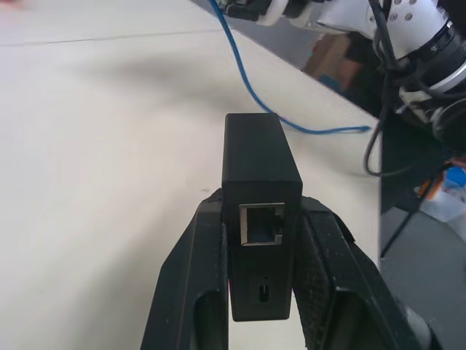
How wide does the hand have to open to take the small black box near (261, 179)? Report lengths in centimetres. 1.9
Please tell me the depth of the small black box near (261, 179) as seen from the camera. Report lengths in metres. 0.070
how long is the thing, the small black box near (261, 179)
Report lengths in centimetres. 7.0
